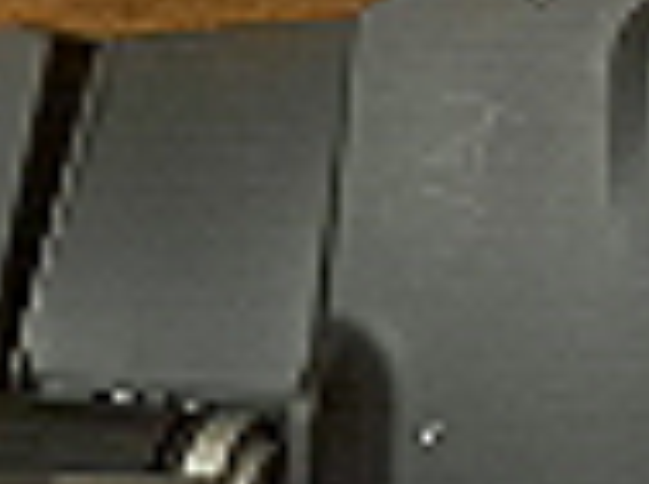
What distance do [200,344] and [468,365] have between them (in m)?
0.15

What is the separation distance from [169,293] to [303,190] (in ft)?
0.31

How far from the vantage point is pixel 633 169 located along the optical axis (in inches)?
17.41

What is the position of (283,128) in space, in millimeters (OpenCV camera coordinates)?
(-25, -65, 540)

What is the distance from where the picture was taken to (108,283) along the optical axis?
526 mm

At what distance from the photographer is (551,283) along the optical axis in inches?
17.09

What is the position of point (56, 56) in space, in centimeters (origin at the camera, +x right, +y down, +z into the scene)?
(-16.4, -11.4, 56.2)

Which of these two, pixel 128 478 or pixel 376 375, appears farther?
pixel 376 375

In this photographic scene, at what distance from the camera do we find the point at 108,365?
0.50 metres

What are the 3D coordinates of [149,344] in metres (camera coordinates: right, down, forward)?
(-0.096, 0.057, 0.503)

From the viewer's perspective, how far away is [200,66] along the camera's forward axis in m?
0.58

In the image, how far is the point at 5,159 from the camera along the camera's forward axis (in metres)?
0.54

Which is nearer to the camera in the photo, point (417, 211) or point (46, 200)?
point (417, 211)

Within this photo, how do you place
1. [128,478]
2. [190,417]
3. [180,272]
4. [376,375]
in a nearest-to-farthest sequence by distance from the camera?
[128,478]
[190,417]
[376,375]
[180,272]

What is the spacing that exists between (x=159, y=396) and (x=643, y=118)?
27.2 centimetres

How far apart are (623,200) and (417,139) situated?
9.9 centimetres

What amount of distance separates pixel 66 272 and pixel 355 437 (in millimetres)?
213

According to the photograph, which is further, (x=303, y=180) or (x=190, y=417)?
(x=303, y=180)

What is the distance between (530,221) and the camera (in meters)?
0.45

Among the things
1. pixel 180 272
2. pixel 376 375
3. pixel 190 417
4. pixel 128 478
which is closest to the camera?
pixel 128 478

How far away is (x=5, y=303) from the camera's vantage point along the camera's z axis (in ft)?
1.67

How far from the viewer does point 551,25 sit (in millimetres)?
473

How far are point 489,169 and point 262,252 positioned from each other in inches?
5.05
